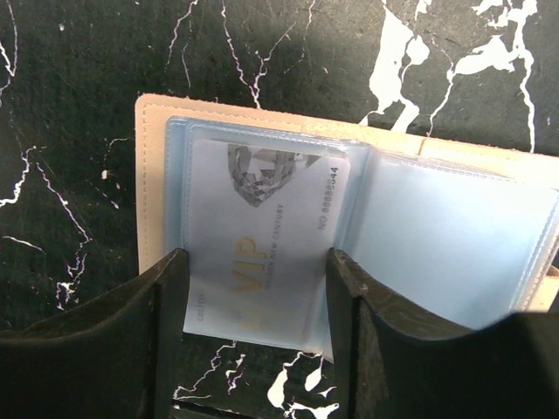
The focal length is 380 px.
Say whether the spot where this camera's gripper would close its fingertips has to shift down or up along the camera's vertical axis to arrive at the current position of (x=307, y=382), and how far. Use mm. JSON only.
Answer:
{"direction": "down", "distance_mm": 66}

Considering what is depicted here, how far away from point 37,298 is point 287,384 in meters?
0.126

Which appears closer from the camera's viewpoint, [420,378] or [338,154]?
[420,378]

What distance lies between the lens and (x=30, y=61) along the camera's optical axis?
0.134m

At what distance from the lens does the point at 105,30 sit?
5.08 inches

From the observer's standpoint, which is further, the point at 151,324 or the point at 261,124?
the point at 261,124

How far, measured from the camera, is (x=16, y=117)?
142 millimetres

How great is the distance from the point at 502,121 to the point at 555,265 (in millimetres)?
67

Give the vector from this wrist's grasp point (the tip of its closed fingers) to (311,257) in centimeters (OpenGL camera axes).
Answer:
(2.0, 0.1, 0.4)

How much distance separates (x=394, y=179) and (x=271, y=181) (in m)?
0.042

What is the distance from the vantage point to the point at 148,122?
0.138 meters

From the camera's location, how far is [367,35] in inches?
4.95

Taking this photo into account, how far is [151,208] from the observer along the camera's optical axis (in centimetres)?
15.0

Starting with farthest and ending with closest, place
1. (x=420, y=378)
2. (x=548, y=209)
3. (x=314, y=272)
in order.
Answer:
1. (x=314, y=272)
2. (x=548, y=209)
3. (x=420, y=378)

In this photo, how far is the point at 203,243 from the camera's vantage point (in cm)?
14.4

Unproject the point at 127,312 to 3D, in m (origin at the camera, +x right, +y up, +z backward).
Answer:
(-0.034, -0.023, -0.084)

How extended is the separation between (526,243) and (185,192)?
0.118 m

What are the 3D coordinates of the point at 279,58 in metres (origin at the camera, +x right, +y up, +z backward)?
(0.000, 0.051, -0.130)

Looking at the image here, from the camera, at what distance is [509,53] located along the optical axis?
0.126 meters

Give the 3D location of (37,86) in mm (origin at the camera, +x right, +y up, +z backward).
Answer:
(-88, 45, -137)

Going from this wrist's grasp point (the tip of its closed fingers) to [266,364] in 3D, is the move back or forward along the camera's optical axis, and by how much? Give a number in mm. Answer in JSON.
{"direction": "forward", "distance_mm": 33}

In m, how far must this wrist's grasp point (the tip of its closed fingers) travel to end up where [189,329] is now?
0.047

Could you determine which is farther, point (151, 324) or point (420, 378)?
point (151, 324)

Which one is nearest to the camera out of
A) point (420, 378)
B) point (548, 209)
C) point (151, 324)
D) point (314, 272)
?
point (420, 378)

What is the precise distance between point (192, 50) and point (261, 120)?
1.32 inches

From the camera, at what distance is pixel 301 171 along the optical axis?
0.428 ft

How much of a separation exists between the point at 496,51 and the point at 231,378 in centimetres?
17.8
